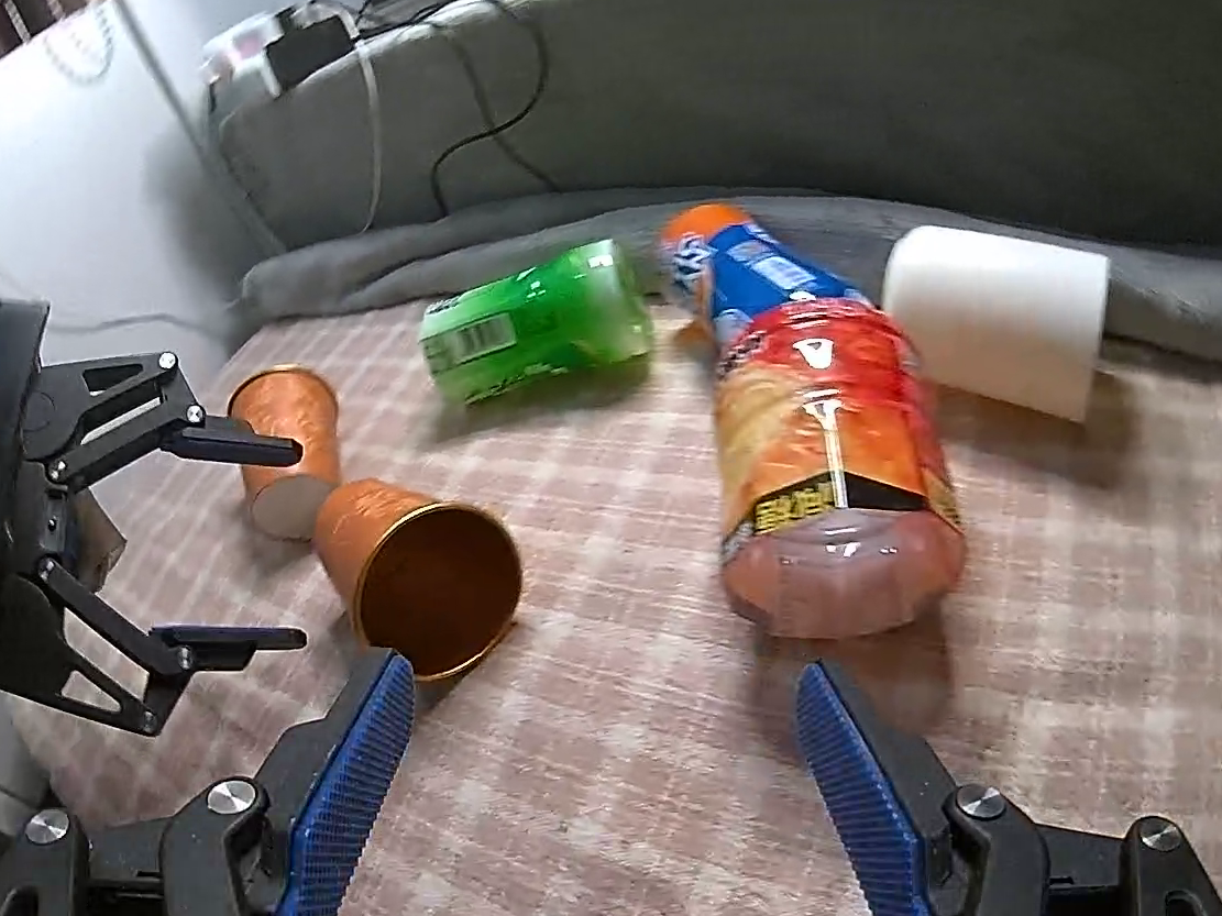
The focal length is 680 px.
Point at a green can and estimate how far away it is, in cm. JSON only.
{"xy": [540, 334], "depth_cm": 34.9}
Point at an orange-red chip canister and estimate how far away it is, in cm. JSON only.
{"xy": [827, 454], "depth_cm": 18.9}
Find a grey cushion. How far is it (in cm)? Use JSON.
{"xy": [869, 69], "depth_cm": 28.9}
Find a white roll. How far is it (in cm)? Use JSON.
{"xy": [991, 323], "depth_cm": 23.8}
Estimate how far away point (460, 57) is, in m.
0.378
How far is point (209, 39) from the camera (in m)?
0.511
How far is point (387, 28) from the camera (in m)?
0.405
